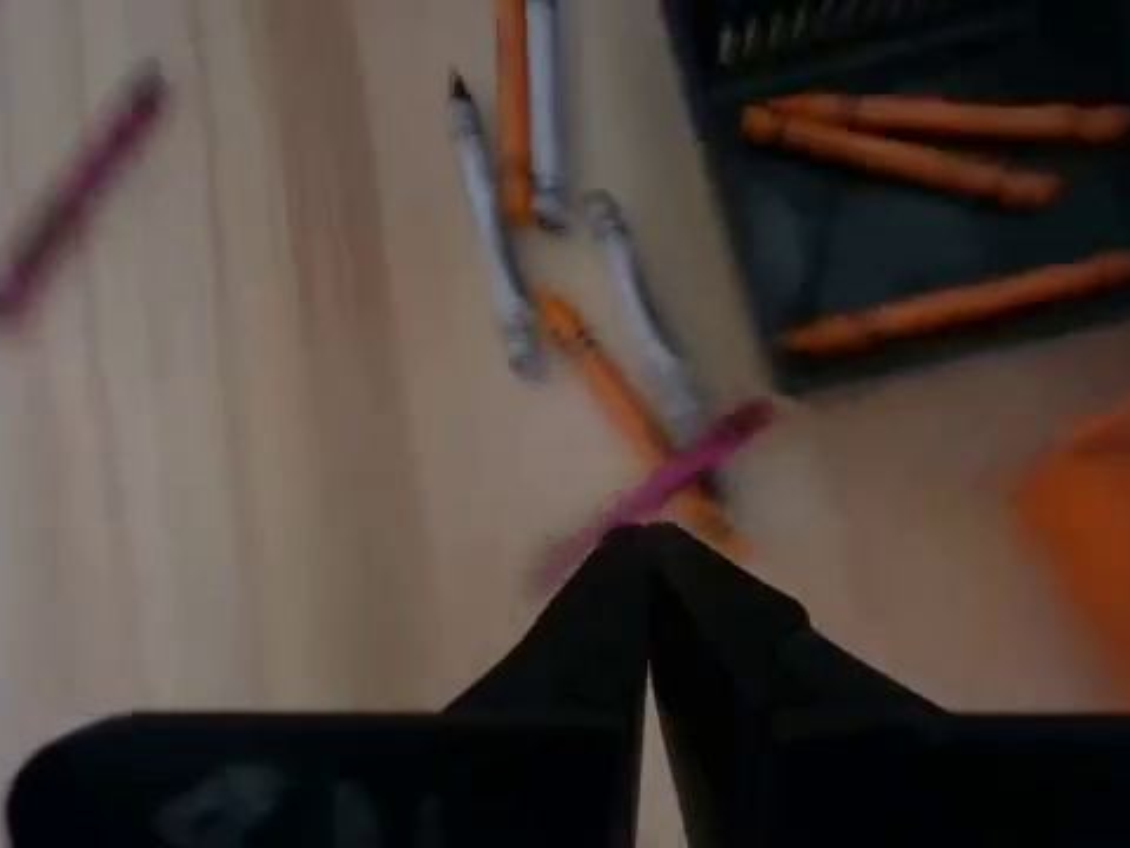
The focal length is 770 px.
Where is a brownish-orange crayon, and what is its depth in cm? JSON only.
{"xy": [1025, 189], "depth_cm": 20.5}
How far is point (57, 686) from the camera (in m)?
0.210
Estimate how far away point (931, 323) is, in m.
0.202
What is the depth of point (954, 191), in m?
0.211
